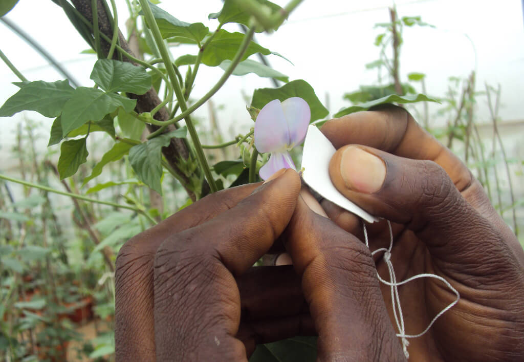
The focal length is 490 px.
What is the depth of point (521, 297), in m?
0.176
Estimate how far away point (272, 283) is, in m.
0.175
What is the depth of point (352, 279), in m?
0.145
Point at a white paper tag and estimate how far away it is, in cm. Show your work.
Pixel: (321, 171)
Edges: (306, 134), (368, 221)
Span in pixels = sqrt((368 - 306)**2 + (221 - 134)**2) = 107 px
Real span ~ 3.8 cm
Distance from the camera = focal length * real span / span in pixels = 490 * 3.8 / 107 = 17.4 cm
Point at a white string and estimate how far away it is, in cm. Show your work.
Pixel: (395, 291)
Edges: (363, 220), (423, 334)
Span in pixels = sqrt((423 - 363)**2 + (334 - 220)**2) = 129 px
Real span ~ 4.4 cm
Distance from the camera = focal length * real span / span in pixels = 490 * 4.4 / 129 = 16.7 cm
